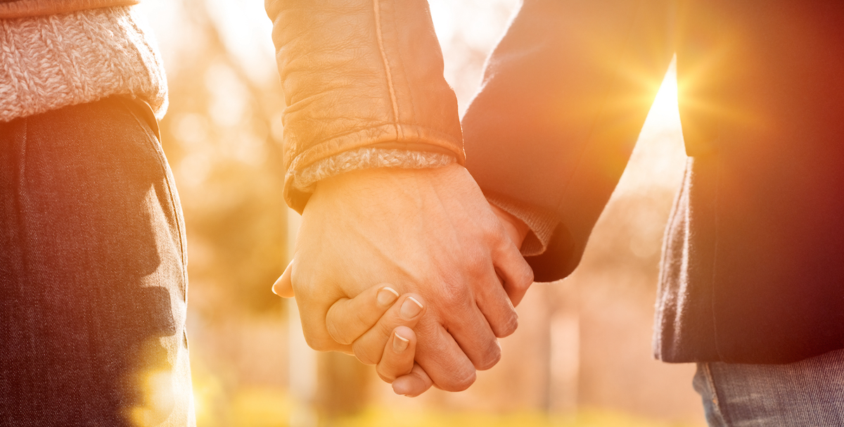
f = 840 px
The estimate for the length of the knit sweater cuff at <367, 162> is 9.3 cm.
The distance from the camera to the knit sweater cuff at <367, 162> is 48.4 cm.
